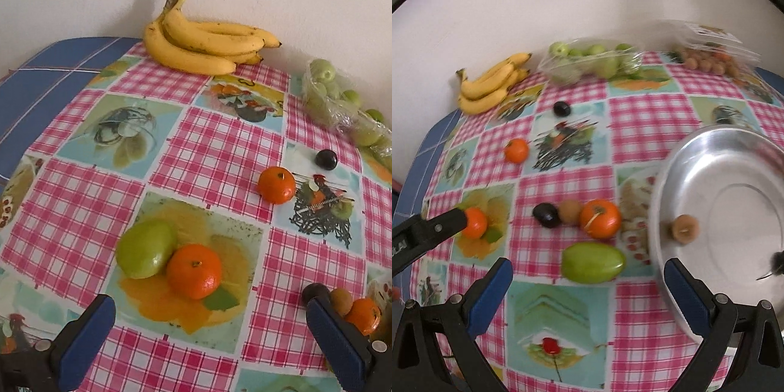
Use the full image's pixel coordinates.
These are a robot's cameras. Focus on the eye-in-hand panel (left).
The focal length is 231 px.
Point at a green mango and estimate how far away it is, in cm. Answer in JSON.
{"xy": [145, 248], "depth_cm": 15.6}
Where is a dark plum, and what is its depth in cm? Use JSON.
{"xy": [325, 160], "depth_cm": 23.9}
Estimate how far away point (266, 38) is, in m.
0.27
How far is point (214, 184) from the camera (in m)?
0.22
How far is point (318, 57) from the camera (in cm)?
29.9
